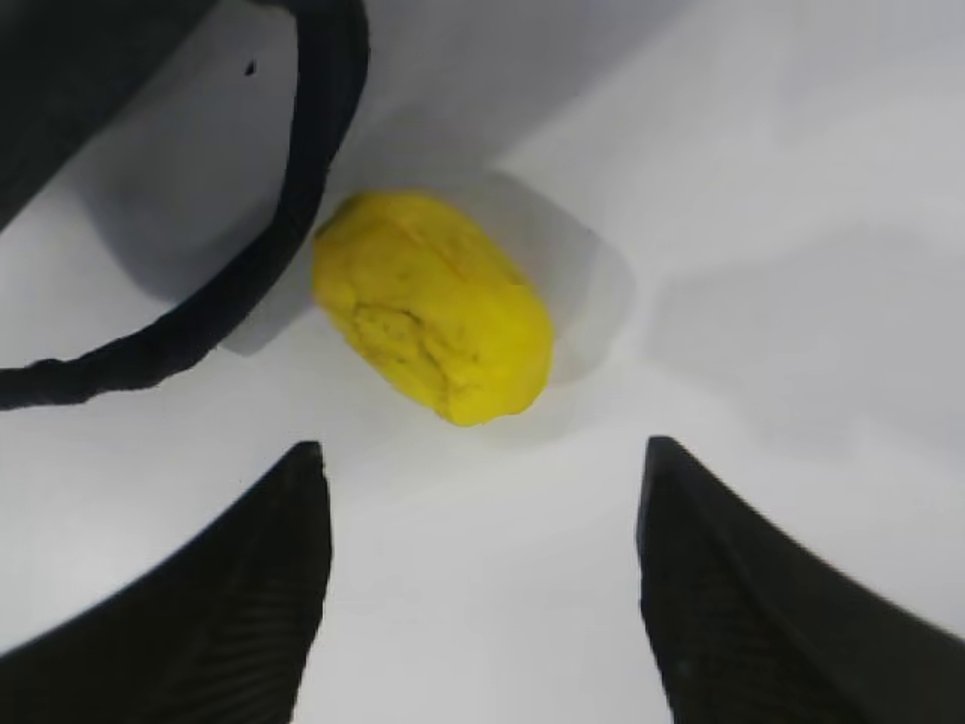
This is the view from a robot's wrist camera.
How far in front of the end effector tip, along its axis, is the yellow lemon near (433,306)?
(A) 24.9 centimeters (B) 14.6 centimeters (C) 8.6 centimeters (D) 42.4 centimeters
(C)
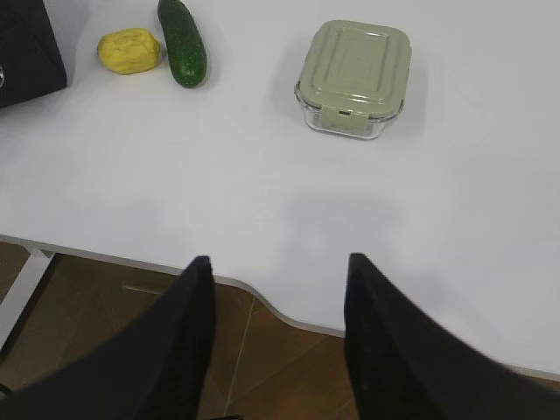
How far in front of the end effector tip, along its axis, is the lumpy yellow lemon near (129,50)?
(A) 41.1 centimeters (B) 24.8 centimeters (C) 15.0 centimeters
(A)
